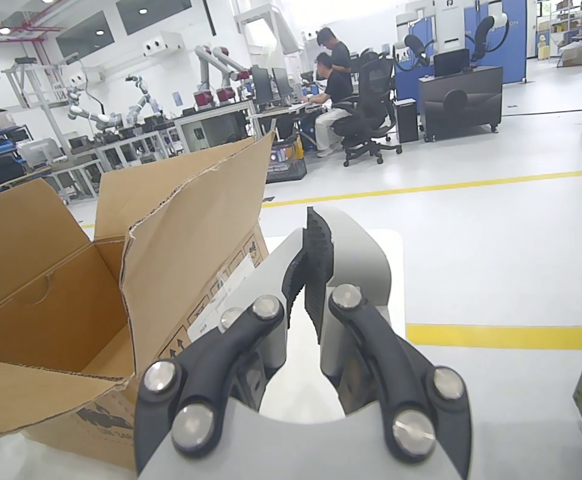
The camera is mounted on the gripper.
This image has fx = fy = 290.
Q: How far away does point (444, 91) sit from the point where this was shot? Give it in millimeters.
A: Around 2919 millimeters.
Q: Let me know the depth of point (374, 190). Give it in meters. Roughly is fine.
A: Around 2.25 meters.
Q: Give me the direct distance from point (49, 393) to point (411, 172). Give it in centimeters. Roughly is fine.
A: Around 256 centimeters.
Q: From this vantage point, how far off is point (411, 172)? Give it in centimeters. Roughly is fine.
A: Around 238 centimeters.
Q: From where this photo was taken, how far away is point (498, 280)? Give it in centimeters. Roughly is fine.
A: Around 120 centimeters.
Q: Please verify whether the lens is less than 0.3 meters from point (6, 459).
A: No.
